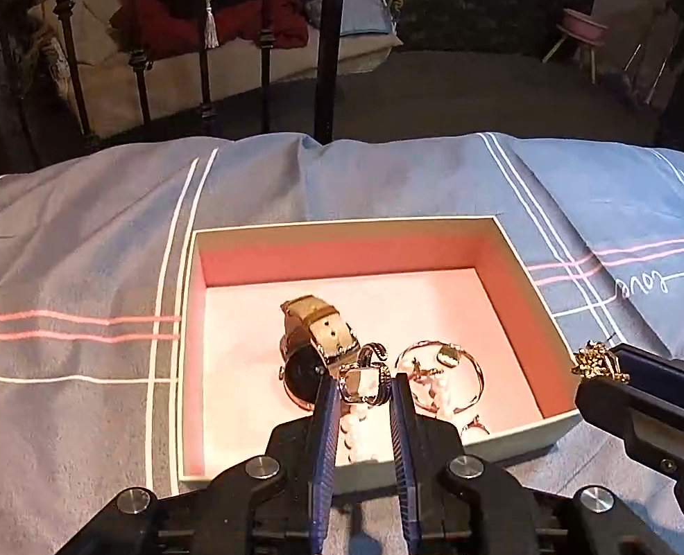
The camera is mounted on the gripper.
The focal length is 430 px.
Q: What depth would a depth sensor at the camera report for the spot at <494, 136>? Report lengths in cm. A rough figure will do. Don't use digits.
A: forty-three centimetres
Q: In terms of depth, which comes first from the camera: the spot at <459, 30> or the spot at <607, 400>?
A: the spot at <607, 400>
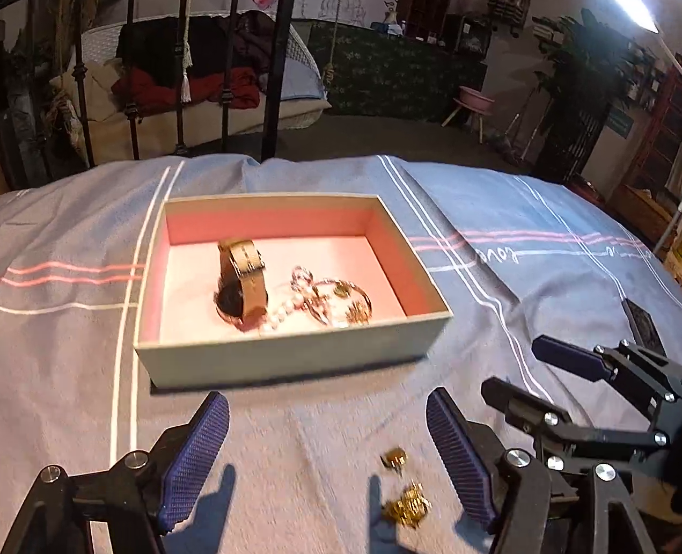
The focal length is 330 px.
Q: What depth would a depth sensor at the camera report for the spot at <470, 209>? Report lengths in cm. A rough figure will do. Don't use digits.
A: forty-two centimetres
Q: In terms of depth, which comes first from the camera: the spot at <425, 448> or the spot at <405, 48>?
A: the spot at <425, 448>
